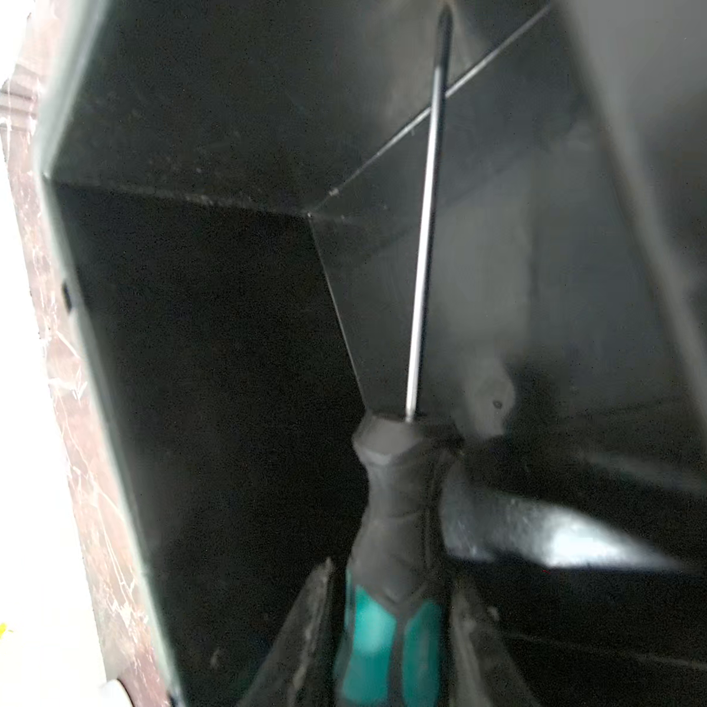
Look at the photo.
From where the picture was taken, the screwdriver is about three inches away.
